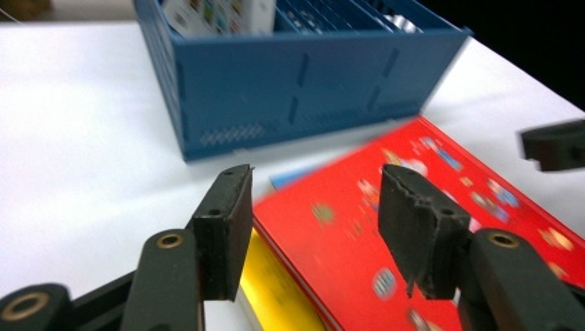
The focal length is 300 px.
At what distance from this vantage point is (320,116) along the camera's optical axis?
0.255 metres

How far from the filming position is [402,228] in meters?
0.080

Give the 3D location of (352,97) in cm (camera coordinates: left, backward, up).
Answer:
(-5.3, -25.5, 5.8)

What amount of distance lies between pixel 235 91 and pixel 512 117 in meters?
0.359

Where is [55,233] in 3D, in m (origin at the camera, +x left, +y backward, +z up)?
(0.136, -0.172, -0.040)

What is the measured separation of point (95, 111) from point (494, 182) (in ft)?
1.019

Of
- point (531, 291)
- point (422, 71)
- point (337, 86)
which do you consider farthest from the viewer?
point (422, 71)

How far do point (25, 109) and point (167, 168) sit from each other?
0.124 meters

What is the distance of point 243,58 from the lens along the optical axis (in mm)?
181

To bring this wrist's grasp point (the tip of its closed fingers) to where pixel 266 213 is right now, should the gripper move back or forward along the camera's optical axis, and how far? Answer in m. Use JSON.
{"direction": "forward", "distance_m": 0.039}

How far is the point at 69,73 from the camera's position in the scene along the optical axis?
26.5 centimetres

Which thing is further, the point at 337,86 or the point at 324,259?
the point at 337,86

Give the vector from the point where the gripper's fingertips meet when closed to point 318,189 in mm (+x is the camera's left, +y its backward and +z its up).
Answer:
(-5, -57, -7)

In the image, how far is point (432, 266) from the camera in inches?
2.70

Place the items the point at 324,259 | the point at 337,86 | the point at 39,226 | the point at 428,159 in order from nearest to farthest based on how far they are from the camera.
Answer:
the point at 324,259 → the point at 39,226 → the point at 428,159 → the point at 337,86

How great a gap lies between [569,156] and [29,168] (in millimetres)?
352

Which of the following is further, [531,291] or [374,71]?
[374,71]

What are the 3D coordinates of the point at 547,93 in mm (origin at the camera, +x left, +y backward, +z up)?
(-385, -444, 108)

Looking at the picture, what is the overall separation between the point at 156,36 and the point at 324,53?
0.123 meters

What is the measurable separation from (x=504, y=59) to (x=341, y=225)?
1.705ft

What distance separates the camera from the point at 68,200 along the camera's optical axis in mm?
186

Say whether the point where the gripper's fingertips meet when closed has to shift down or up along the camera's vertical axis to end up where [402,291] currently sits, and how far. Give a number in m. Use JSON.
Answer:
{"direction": "down", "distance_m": 0.053}

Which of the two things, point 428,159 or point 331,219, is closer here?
point 331,219

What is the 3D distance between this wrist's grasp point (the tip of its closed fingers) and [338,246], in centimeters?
5.2

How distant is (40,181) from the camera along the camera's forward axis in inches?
7.52

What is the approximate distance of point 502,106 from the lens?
1.258ft

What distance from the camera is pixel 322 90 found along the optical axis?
231mm
